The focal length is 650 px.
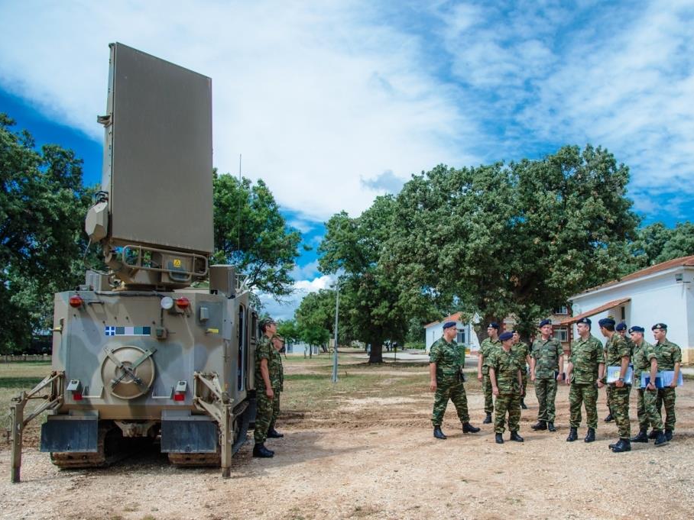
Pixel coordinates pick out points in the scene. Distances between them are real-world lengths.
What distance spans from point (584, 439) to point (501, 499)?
157 inches

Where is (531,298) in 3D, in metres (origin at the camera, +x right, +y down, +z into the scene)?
(7.44, 1.57, 26.27)

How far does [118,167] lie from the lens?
7818 millimetres

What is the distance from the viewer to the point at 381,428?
1189cm

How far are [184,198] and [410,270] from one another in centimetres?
1771

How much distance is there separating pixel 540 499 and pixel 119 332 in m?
5.17

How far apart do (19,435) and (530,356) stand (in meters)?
8.86

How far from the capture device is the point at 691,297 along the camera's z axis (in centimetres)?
2929

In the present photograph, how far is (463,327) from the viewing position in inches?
2815

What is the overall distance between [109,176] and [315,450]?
16.3ft

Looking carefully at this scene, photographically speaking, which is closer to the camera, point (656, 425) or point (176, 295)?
point (176, 295)

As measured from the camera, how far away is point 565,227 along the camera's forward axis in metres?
23.2

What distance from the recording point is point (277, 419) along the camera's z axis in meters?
13.7

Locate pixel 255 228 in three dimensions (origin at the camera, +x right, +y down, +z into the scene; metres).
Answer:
(-4.71, -1.62, 33.49)

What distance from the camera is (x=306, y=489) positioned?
7.25m

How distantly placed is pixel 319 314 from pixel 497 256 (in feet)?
74.7

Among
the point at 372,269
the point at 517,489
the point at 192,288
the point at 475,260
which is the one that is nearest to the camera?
the point at 517,489

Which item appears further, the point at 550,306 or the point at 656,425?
the point at 550,306

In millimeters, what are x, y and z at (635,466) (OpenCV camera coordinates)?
(3595, 2571, 8136)

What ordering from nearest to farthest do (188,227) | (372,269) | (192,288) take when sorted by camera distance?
(188,227)
(192,288)
(372,269)

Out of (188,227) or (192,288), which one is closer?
(188,227)

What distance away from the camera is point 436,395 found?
1065 cm

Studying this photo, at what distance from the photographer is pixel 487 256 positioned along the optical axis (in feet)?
76.5
